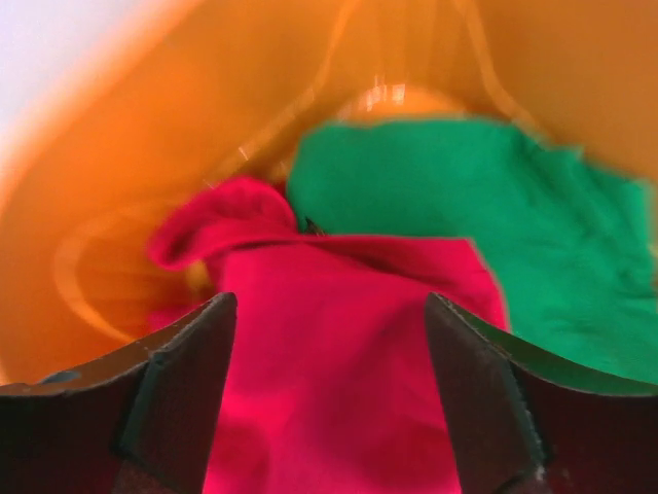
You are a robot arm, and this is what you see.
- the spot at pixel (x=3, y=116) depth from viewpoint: 0.25 metres
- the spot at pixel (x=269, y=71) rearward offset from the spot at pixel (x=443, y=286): 0.04 metres
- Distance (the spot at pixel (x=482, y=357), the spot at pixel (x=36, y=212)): 0.18 metres
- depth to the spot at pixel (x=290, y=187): 0.23 metres
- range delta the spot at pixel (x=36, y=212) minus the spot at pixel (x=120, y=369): 0.09 metres
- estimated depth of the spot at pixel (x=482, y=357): 0.09 metres
